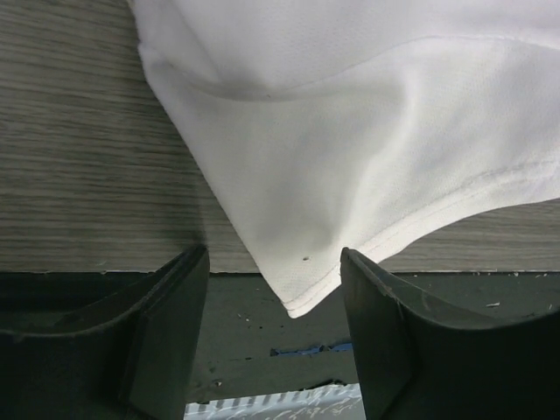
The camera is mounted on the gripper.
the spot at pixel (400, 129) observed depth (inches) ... 5.4
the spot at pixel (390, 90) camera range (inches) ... 4.9
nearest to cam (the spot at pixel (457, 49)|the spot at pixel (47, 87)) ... spot at pixel (47, 87)
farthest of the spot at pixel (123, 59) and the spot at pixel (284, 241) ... spot at pixel (284, 241)
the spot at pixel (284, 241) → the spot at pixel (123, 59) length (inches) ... 3.8
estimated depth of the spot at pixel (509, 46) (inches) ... 5.1
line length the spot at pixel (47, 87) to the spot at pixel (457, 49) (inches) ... 5.4
